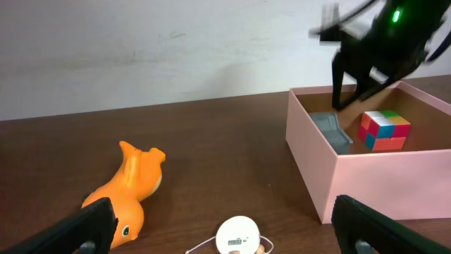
Which side of the fingers is the orange toy at (x=134, y=183) on, and how far over (cm)? Reply in plain English.
The sideways correction needed to align the end effector with the orange toy at (x=134, y=183) is 11.1 centimetres left.
Is the gap between the fingertips and the colour cube at (x=384, y=129) smaller than 52 centimetres? True or false?
True.
If the hand keeps moving straight where it points, how far until the fingertips are level with the orange toy at (x=134, y=183) (cm)? Reply in plain English.
Moving straight along its axis, the tool tip reaches the level of the orange toy at (x=134, y=183) after 14.7 centimetres.
